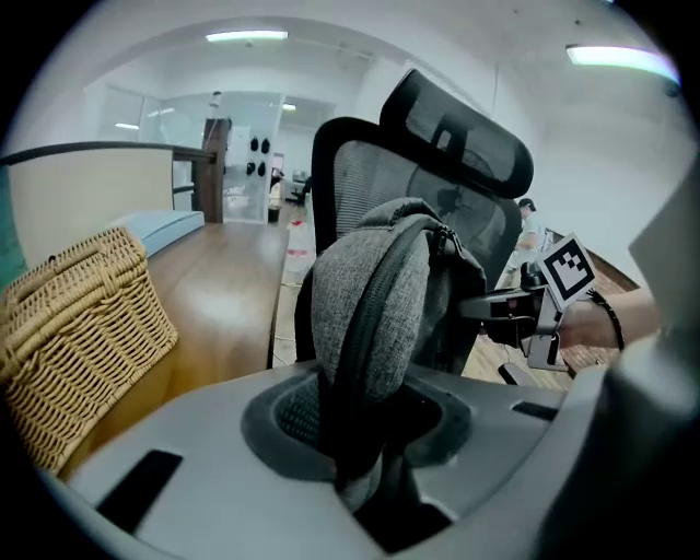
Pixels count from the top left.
Depth-wise, of point (x=405, y=163) and point (x=261, y=172), the nearer is point (x=405, y=163).
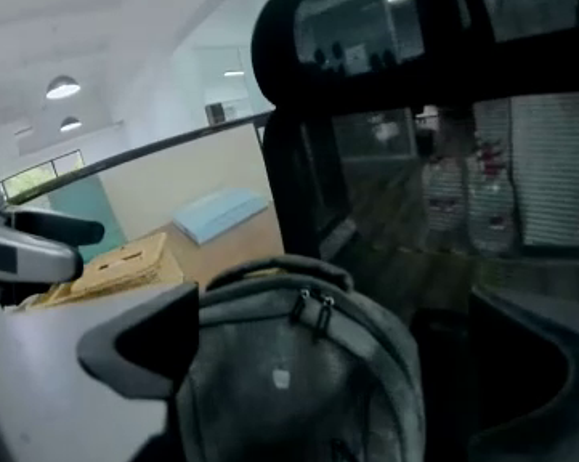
Depth-wise, of point (x=202, y=347) and point (x=180, y=209), the nearer is point (x=202, y=347).
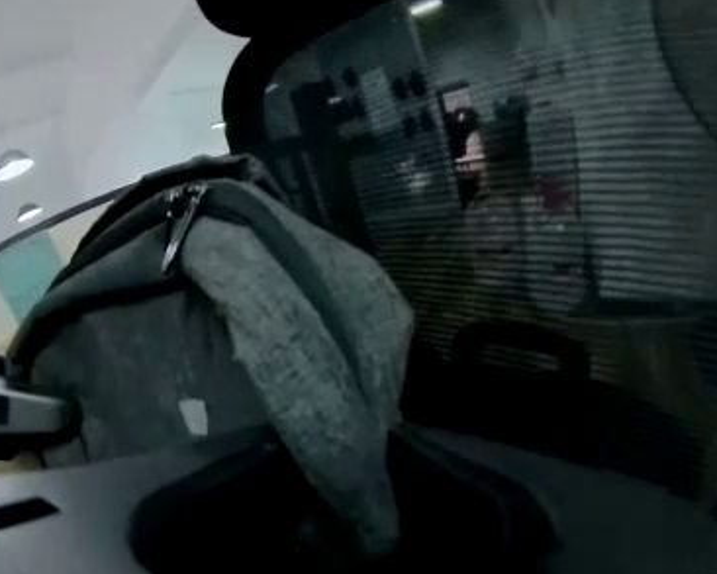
Depth-wise, of point (x=100, y=145) and point (x=112, y=120), the nearer is point (x=112, y=120).
